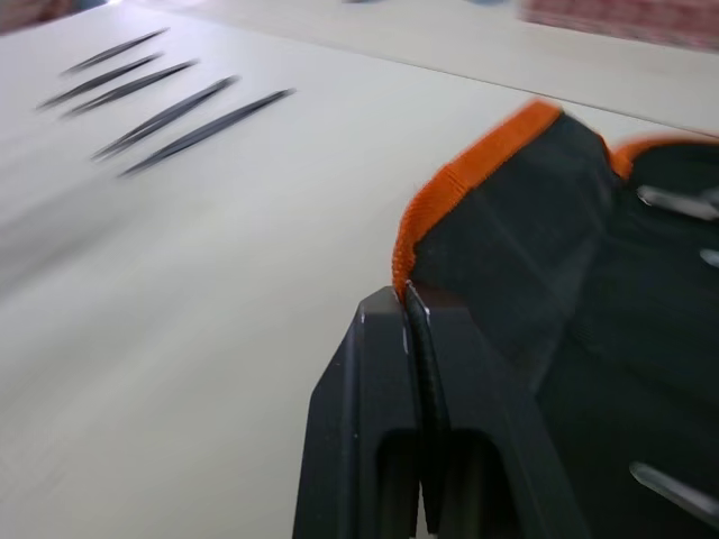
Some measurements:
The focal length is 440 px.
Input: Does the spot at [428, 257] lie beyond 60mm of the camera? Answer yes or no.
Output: Yes
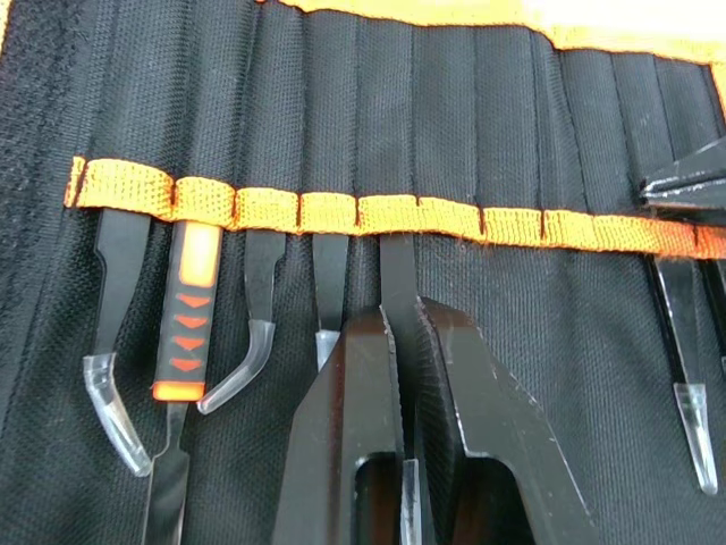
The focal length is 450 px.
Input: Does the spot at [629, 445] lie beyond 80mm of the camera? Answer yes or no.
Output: Yes
